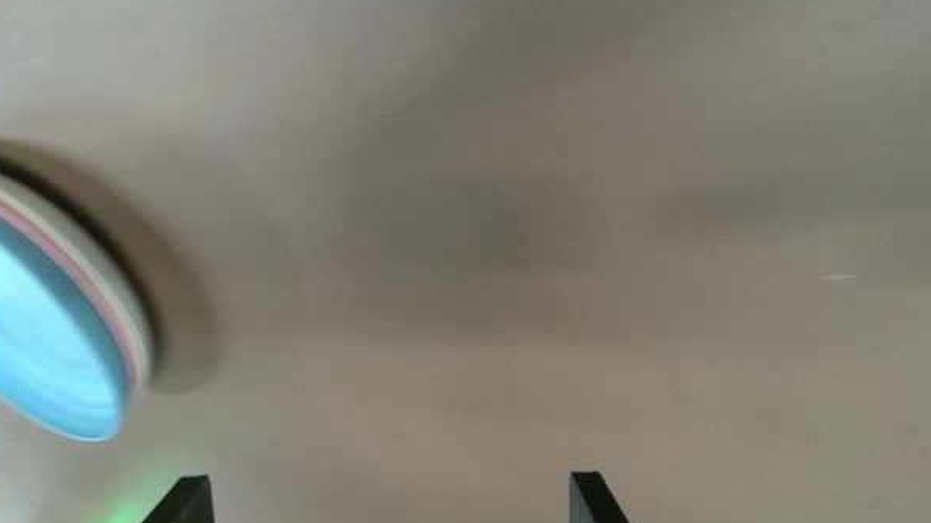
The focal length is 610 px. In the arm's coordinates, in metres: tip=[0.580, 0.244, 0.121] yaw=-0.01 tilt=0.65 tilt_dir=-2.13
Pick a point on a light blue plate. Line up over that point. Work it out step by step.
Light blue plate: pixel (11, 317)
Going straight down, the gripper lands at: (518, 225)
Gap right in the picture ≈ -0.310 m
Gap up in the picture ≈ -0.114 m
Picture right, in the arm's axes = (cos(yaw), sin(yaw)) = (cos(-0.01), sin(-0.01)) = (1.000, -0.010)
Picture up, in the arm's axes = (-sin(yaw), cos(yaw)) = (0.010, 1.000)
Move = gap right × picture right + gap up × picture up = -0.310 × (1.000, -0.010) + (-0.114) × (0.010, 1.000) = (-0.311, -0.111) m
Goal = tip + move = (0.580, 0.244) + (-0.311, -0.111) = (0.269, 0.133) m
Length of the move = √((-0.311)² + (-0.111)²) = 0.330 m
Lined up already (within 0.02 m)? 0.330 ≥ 0.02, so no
